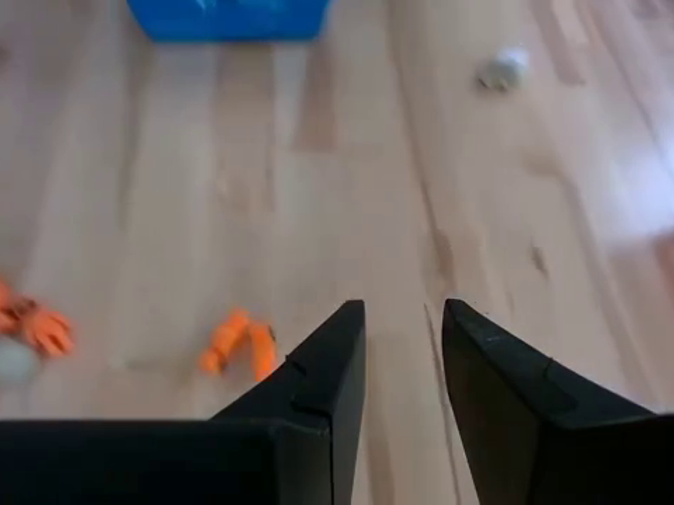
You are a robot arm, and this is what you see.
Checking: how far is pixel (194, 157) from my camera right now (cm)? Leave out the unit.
30.4
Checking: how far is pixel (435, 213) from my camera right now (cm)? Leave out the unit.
30.4
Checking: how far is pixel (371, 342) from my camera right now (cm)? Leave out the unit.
26.1
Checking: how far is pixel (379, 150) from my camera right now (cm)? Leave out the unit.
32.2
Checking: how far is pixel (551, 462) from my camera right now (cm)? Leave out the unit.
5.7
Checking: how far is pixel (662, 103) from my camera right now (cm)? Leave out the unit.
38.1
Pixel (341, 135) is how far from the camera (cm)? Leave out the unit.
32.5
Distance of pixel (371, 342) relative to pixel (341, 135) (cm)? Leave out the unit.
15.0
